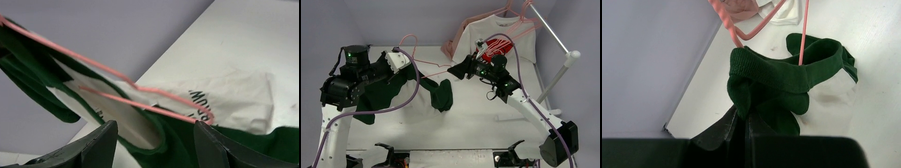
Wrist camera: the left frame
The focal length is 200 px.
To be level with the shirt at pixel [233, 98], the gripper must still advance 24 cm.
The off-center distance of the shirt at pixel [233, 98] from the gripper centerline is 19 cm to the right.
